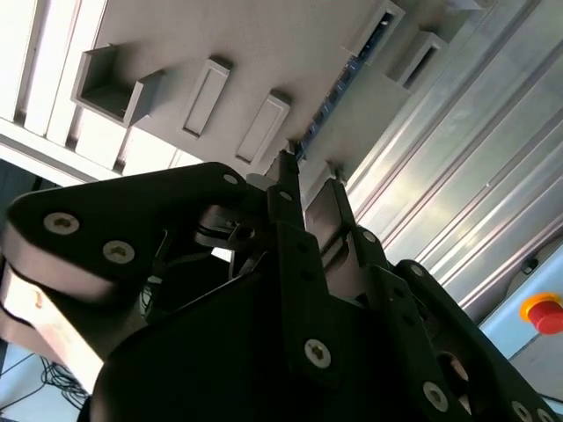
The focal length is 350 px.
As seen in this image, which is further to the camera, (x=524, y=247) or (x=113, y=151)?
(x=524, y=247)

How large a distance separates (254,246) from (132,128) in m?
0.209

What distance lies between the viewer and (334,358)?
0.223 ft

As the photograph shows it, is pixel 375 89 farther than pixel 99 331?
Yes

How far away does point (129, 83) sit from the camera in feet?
0.815

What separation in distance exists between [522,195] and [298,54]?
0.228 metres

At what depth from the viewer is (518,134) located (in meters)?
0.272

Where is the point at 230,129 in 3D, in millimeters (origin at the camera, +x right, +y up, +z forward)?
(-38, 60, 264)

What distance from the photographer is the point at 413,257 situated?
0.334 metres

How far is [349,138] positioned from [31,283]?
0.235 metres

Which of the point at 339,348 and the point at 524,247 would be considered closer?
the point at 339,348

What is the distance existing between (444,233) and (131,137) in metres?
0.284

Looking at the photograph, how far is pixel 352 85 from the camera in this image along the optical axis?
0.812 feet

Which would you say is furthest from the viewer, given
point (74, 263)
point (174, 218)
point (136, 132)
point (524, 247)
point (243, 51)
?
point (524, 247)

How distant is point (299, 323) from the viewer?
71mm

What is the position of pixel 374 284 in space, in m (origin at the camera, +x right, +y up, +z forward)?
(0.027, -0.022, 0.100)

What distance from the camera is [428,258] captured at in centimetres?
33.4

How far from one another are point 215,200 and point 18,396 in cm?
213.0

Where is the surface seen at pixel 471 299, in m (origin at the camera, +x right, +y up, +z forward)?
(0.199, -0.095, 0.359)

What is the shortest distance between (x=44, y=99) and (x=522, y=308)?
0.440 metres

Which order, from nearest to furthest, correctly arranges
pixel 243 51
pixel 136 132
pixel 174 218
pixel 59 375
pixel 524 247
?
pixel 174 218
pixel 243 51
pixel 136 132
pixel 524 247
pixel 59 375

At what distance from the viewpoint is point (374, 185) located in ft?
0.971

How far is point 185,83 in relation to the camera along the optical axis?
9.75 inches
